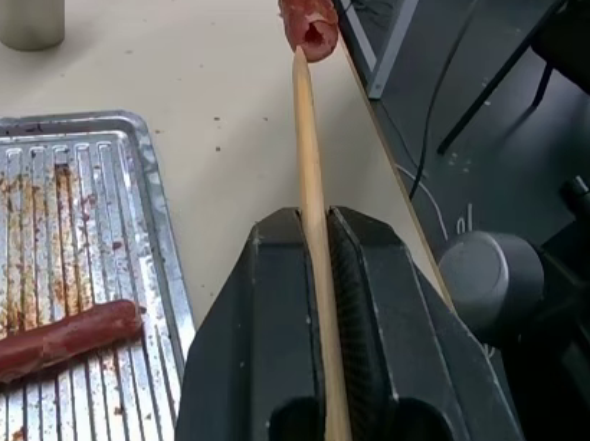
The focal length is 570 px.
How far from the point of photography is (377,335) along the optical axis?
66mm

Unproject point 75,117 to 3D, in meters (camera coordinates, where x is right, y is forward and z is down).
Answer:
(-0.130, 0.326, -0.061)

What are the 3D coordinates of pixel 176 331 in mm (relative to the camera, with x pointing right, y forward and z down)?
(-52, 249, 48)

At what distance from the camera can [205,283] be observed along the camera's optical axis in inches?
10.80

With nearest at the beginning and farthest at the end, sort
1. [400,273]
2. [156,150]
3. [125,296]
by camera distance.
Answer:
1. [400,273]
2. [125,296]
3. [156,150]

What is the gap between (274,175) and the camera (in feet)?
1.101

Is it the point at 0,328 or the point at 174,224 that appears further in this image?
the point at 174,224

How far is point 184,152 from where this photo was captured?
33.5cm

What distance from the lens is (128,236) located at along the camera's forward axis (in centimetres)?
28.3

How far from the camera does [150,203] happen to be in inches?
11.58

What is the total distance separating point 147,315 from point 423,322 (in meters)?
0.207

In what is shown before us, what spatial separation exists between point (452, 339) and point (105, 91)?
0.345m

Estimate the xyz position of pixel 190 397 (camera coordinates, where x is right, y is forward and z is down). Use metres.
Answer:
(-0.011, 0.062, 0.019)

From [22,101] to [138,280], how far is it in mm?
162

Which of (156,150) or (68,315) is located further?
(156,150)

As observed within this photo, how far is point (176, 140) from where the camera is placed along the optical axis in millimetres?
342

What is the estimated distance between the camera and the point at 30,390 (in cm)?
22.3

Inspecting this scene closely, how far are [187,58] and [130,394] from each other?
261 mm

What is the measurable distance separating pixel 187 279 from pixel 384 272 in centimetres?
21.1

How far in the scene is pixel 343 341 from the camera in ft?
0.245

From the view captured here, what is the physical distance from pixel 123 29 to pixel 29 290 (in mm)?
248

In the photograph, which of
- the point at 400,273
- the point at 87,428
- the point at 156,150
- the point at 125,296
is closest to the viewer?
the point at 400,273

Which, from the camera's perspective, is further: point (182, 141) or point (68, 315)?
point (182, 141)
